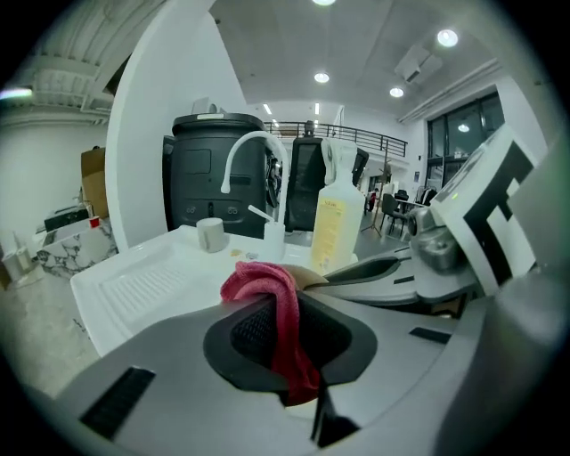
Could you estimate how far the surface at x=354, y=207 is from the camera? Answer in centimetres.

The depth is 28 centimetres.

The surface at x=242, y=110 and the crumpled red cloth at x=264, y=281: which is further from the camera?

I'd go with the surface at x=242, y=110.

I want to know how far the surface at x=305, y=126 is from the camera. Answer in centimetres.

The surface at x=305, y=126 sits about 465 centimetres away.

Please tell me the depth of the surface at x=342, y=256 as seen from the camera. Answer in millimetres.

That's 321 millimetres.

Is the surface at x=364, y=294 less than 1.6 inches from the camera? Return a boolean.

false

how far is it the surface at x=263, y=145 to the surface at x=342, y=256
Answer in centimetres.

Looks like 70 centimetres.

